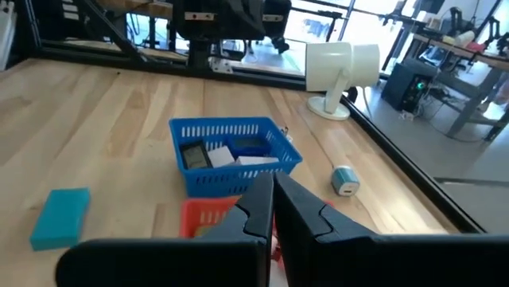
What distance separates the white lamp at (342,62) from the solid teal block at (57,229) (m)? 0.527 m
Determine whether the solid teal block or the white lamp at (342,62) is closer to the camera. the solid teal block
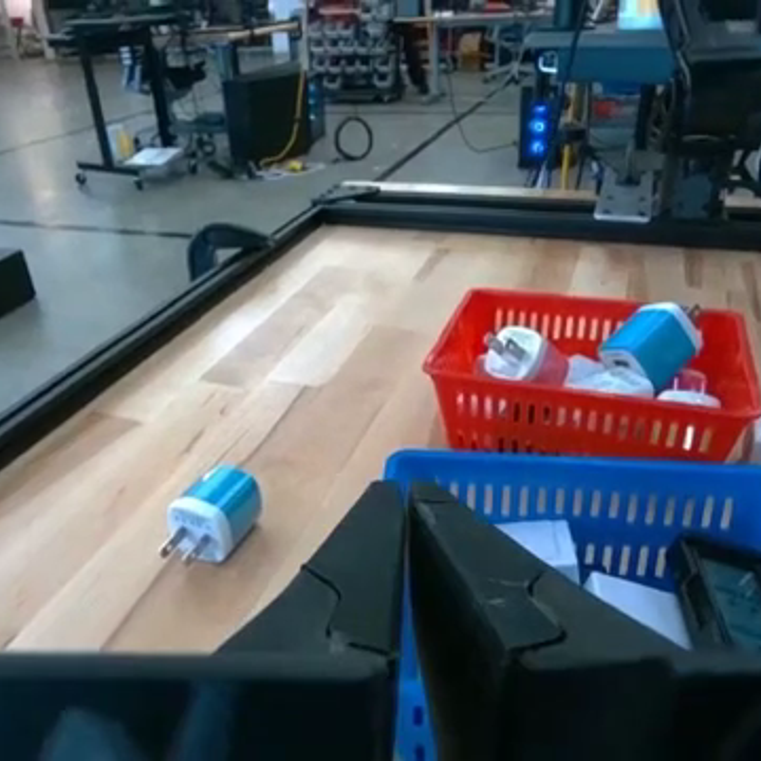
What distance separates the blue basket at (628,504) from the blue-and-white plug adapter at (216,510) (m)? 0.172 m
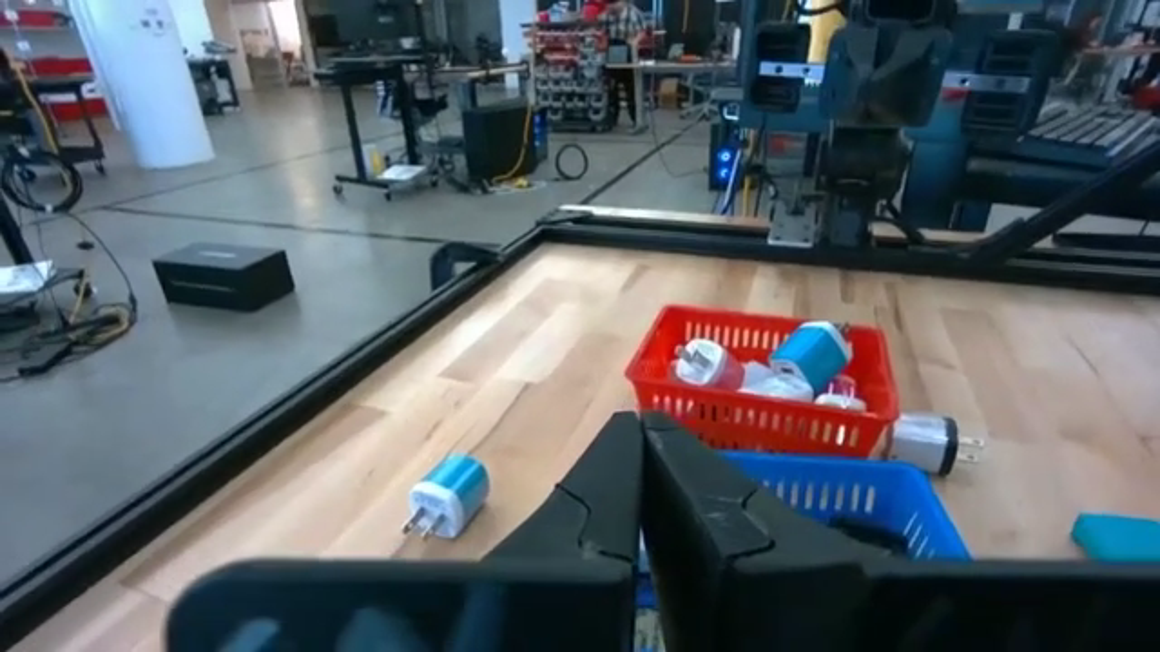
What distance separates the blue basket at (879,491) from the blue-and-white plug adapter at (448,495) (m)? 0.213 m
